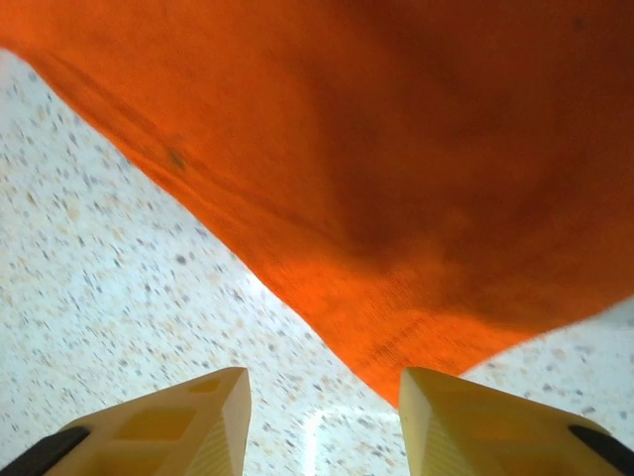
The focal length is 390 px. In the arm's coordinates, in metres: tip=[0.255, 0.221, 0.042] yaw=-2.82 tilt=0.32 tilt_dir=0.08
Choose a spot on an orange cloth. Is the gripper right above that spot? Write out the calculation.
Orange cloth: at (414, 166)
Going straight down, the gripper lands at: (354, 316)
Gap right in the picture ≈ 0.014 m
Gap up in the picture ≈ 0.048 m
Picture right, in the arm's axes = (cos(yaw), sin(yaw)) = (cos(-2.82), sin(-2.82)) = (-0.949, -0.316)
Picture up, in the arm's axes = (-sin(yaw), cos(yaw)) = (0.316, -0.949)
Move = gap right × picture right + gap up × picture up = 0.014 × (-0.949, -0.316) + 0.048 × (0.316, -0.949) = (0.002, -0.050) m
Target = tip + move = (0.255, 0.221) + (0.002, -0.050) = (0.257, 0.171) m
Length of the move = √(0.002² + (-0.050)²) = 0.050 m
Lined up (within 0.02 m)? 0.050 ≥ 0.02, so no
